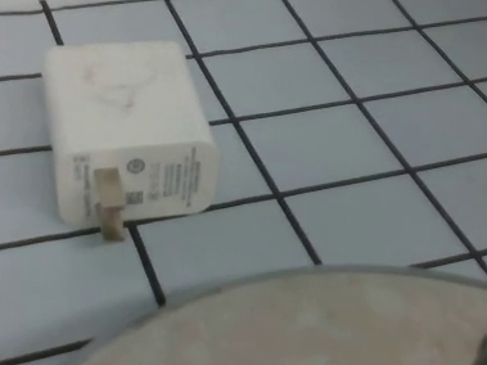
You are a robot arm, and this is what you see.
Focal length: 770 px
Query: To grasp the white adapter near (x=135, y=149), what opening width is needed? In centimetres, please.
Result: 4.5 centimetres
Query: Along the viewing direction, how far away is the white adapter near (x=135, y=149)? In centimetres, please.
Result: 21.6 centimetres
